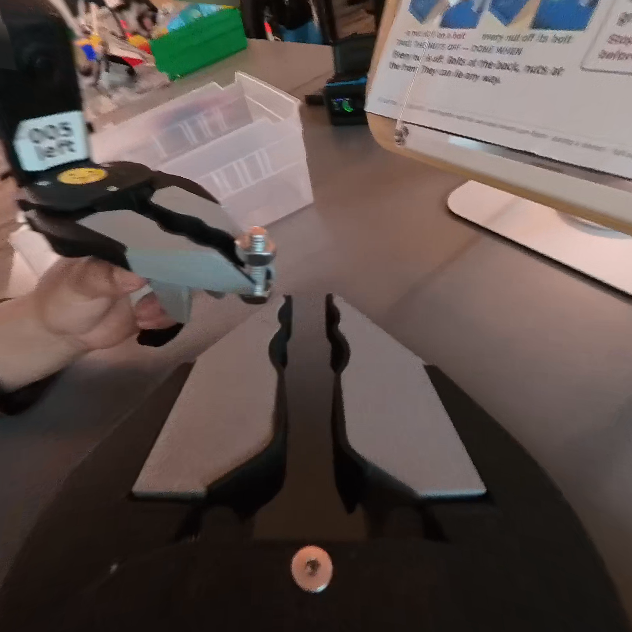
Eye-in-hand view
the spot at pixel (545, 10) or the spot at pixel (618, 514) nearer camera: The spot at pixel (618, 514)
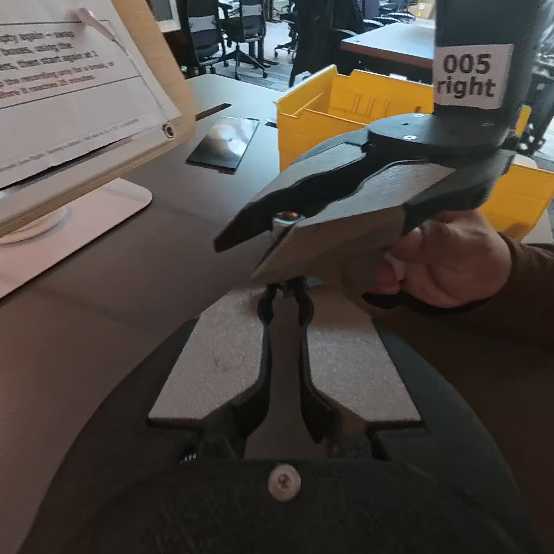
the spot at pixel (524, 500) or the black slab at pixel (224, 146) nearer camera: The spot at pixel (524, 500)
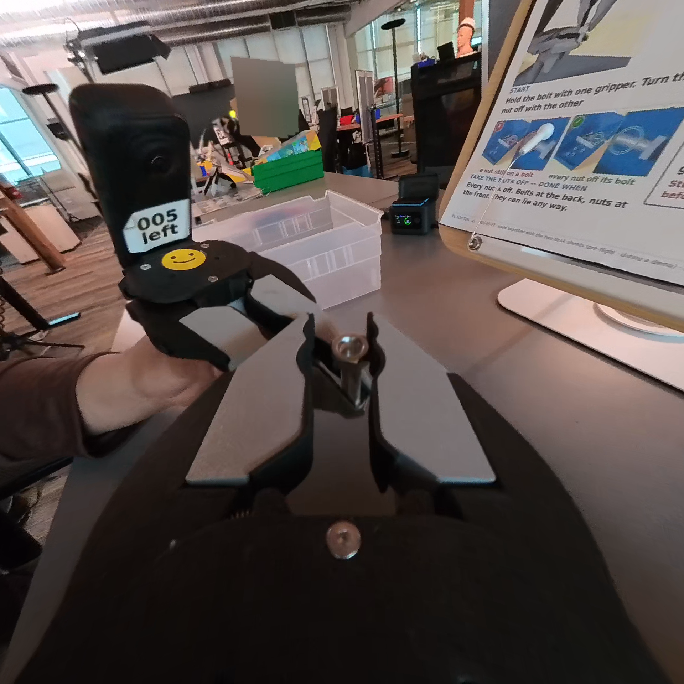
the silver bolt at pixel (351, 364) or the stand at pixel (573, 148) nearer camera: The silver bolt
